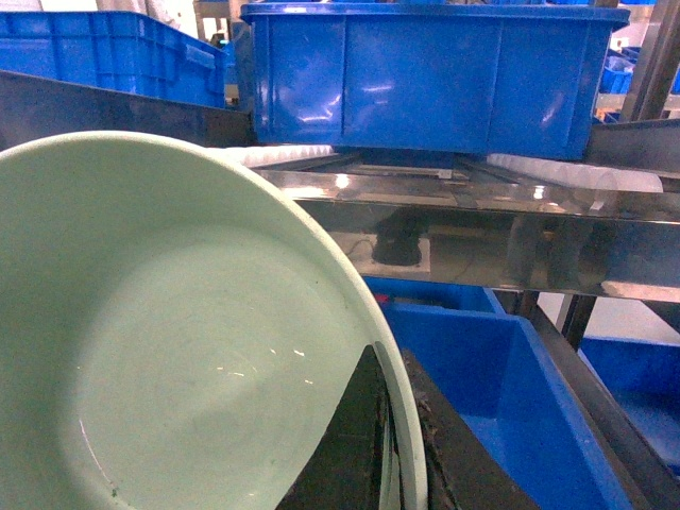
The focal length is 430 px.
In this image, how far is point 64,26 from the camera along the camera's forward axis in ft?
1.989

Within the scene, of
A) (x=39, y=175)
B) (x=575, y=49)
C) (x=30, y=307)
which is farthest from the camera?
(x=575, y=49)

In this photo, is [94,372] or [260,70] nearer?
[94,372]

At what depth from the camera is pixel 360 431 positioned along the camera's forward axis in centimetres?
7.2

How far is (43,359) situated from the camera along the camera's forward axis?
113mm

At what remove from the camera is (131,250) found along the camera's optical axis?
109mm

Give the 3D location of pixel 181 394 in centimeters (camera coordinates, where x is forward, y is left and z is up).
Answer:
(11.5, 4.5, -3.5)

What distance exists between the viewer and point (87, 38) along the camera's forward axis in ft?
1.996

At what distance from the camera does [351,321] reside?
0.092m

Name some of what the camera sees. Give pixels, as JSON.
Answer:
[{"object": "blue crate", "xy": [430, 74]}]

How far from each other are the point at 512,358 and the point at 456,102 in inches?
14.36

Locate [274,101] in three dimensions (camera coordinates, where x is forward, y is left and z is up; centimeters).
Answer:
(60.9, 10.6, 23.5)

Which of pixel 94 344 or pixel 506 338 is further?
pixel 506 338

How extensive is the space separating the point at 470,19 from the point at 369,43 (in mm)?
129

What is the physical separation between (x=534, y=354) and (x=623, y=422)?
0.224 meters

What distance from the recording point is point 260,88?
606mm

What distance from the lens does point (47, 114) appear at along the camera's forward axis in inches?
14.06

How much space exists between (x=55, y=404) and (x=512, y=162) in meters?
0.492
